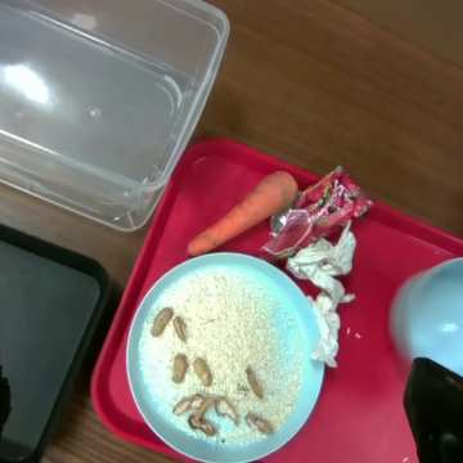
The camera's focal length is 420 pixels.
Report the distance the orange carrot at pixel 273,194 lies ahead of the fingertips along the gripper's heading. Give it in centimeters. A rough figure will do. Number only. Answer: 32
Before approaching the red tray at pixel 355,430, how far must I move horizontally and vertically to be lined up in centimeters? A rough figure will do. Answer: 15 to the right, 28 down
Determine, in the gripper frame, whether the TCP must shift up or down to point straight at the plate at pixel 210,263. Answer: down
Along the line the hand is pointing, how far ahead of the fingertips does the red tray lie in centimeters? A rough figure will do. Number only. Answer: 21
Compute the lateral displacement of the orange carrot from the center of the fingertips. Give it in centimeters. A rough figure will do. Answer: 7 to the right
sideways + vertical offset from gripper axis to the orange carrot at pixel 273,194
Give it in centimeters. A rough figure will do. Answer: 7 to the right, 8 down
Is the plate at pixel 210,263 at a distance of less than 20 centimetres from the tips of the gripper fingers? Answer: nope
